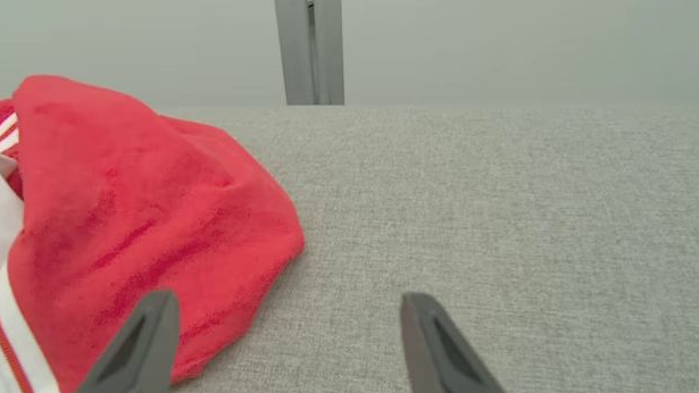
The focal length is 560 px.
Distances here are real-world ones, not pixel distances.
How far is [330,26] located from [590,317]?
1.743 ft

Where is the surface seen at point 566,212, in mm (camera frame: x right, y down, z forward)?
(99, 9, 275)

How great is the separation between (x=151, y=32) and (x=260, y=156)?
44.4 centimetres

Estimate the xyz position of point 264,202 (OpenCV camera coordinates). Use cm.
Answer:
(-3.6, 0.3, 24.1)

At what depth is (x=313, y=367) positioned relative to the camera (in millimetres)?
198

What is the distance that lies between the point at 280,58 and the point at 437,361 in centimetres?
65.2

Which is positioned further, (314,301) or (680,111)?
(680,111)

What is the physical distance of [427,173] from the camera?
1.020ft

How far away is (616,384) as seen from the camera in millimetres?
192

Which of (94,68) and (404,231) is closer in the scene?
(404,231)

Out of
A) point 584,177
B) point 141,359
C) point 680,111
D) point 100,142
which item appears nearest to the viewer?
point 141,359

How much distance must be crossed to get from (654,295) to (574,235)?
0.042 meters

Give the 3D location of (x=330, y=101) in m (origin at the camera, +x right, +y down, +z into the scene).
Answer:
(-0.025, -0.117, 0.727)

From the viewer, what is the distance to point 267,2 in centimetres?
67.0

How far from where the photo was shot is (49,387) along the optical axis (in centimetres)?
17.0

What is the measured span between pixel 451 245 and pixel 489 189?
0.052 metres

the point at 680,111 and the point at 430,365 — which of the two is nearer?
the point at 430,365

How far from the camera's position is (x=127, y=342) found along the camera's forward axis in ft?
0.285

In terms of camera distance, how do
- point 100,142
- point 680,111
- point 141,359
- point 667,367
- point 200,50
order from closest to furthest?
point 141,359 → point 667,367 → point 100,142 → point 680,111 → point 200,50

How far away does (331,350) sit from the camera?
204 millimetres

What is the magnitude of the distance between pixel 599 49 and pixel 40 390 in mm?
652

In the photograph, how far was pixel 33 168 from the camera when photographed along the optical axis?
194 millimetres

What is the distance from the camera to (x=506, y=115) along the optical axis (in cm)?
38.1
